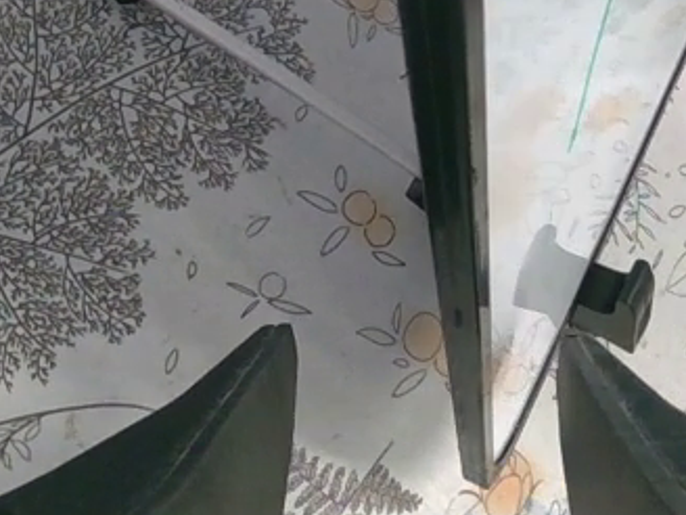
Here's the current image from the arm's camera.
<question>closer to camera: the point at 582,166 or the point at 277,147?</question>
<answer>the point at 582,166</answer>
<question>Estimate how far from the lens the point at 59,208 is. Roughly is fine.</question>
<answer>21 cm</answer>
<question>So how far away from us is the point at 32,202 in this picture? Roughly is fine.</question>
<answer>20 cm</answer>
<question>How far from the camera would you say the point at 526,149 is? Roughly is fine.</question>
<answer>11 cm</answer>
